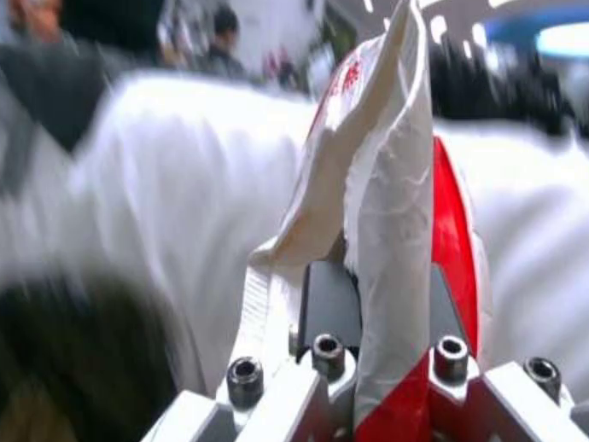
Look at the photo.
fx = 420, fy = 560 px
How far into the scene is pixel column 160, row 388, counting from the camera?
358 mm

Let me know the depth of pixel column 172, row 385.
353 mm

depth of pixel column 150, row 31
1362 mm

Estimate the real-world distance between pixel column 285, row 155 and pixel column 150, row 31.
1193 mm

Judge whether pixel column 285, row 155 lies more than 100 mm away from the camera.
yep

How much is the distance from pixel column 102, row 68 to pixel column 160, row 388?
251 mm

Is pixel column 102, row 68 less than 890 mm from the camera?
yep

